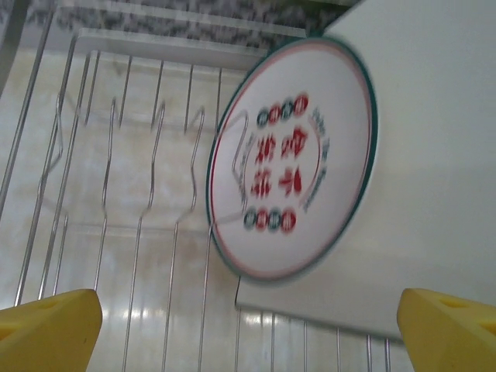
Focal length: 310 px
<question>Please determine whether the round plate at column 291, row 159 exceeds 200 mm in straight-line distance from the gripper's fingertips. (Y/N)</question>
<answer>N</answer>
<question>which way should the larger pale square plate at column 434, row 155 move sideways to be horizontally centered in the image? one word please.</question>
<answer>left</answer>
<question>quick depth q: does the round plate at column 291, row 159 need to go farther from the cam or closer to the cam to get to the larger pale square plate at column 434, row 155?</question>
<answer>closer</answer>
